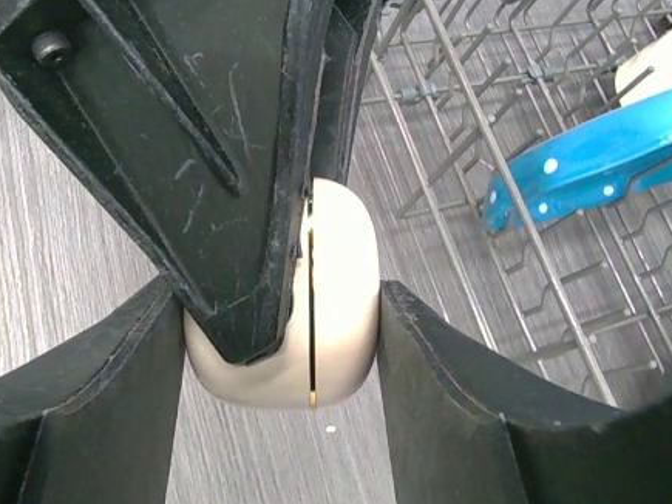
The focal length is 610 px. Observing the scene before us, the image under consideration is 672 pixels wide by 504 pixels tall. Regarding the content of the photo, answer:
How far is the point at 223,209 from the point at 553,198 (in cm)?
25.7

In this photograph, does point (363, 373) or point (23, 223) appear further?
point (23, 223)

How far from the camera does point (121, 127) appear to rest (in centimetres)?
11.4

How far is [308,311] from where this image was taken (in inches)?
5.11

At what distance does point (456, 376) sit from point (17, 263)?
34.9 centimetres

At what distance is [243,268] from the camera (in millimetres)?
119

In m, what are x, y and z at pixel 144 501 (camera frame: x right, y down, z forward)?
(-0.033, 0.043, 0.104)

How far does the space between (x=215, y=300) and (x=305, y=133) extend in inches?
1.51

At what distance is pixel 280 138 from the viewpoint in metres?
0.11

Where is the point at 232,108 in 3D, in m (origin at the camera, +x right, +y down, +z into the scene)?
(-0.019, -0.027, 0.111)

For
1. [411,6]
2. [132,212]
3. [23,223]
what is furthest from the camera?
[411,6]

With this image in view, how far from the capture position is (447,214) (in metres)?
0.46

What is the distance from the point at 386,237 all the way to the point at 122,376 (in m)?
0.36

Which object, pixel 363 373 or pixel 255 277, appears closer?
pixel 255 277

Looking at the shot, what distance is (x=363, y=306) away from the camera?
0.439ft

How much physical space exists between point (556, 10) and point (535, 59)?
0.07 metres

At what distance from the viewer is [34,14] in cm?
10.1

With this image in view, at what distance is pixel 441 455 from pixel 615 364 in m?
0.41

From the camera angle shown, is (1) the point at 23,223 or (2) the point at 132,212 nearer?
(2) the point at 132,212

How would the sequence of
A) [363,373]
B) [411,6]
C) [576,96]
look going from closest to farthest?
[363,373]
[411,6]
[576,96]

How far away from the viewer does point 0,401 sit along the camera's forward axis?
2.76 inches

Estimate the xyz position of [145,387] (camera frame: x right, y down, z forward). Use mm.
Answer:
(-33, 23, 103)

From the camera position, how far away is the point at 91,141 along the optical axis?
115 mm
